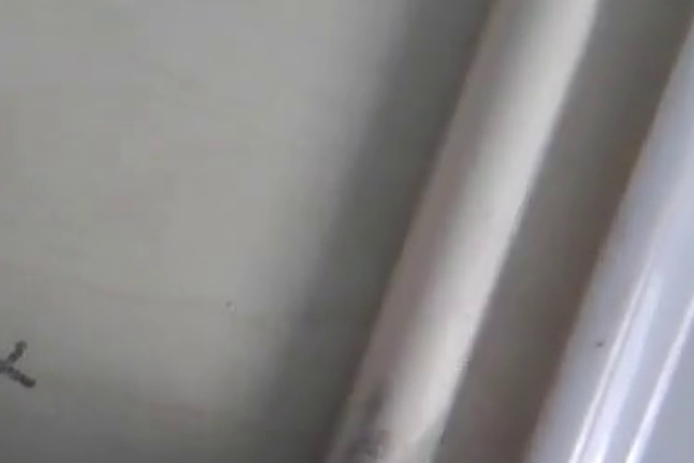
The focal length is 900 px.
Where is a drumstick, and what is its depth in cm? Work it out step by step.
Location: (536, 35)
Endpoints: (366, 352), (458, 386)
Apparent span = √((458 - 366)² + (386 - 352)²) = 98 px
True span ≈ 1.4 cm
Distance = focal length · true span / apparent span = 900 · 1.4 / 98 = 12.9 cm
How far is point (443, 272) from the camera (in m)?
0.128
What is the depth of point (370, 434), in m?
0.127
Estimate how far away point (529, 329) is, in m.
0.140
